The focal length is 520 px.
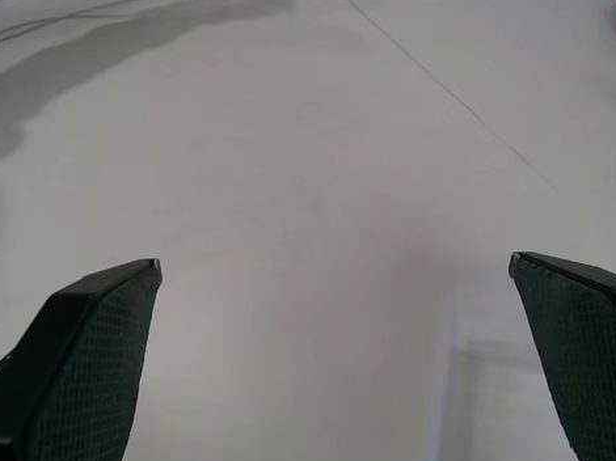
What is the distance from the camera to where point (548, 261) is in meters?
0.095

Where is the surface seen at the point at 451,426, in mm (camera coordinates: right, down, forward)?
(55, 76, 200)

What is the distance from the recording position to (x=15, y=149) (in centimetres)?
32.0

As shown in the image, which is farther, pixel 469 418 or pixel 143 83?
pixel 143 83

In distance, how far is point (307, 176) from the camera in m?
0.304

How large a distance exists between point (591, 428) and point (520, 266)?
34 millimetres

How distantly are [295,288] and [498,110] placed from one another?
8.25 inches

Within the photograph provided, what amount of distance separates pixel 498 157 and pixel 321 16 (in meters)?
0.229

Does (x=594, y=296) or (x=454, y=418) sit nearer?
(x=594, y=296)

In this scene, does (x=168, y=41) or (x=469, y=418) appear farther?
(x=168, y=41)

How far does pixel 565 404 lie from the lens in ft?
0.277

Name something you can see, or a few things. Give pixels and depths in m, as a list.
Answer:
- box (503, 439): 0.197 m

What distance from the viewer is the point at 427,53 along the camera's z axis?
0.413 m

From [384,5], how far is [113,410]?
18.77 inches

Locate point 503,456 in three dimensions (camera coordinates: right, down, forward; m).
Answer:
(0.073, 0.084, 0.192)

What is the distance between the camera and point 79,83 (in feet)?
1.230

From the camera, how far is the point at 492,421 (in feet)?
0.664

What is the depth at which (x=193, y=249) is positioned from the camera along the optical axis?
264 millimetres
